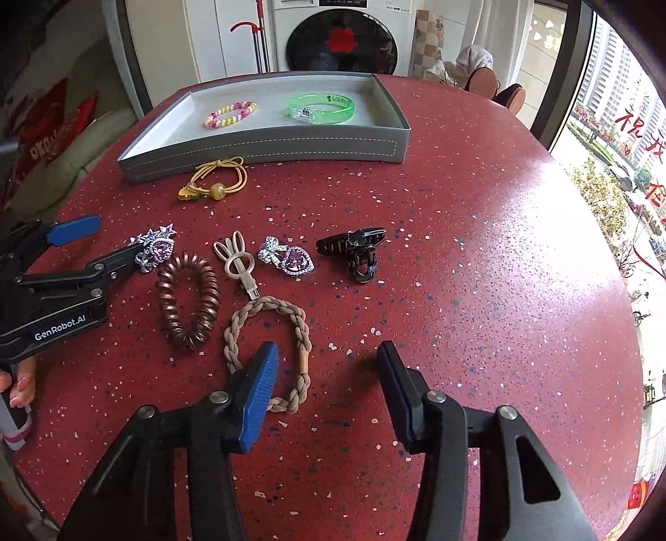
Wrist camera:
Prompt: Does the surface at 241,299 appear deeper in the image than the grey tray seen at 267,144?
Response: No

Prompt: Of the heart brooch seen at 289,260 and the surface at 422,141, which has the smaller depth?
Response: The heart brooch seen at 289,260

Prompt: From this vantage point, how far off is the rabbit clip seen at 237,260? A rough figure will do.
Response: 6in

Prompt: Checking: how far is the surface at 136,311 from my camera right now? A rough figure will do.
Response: 5in

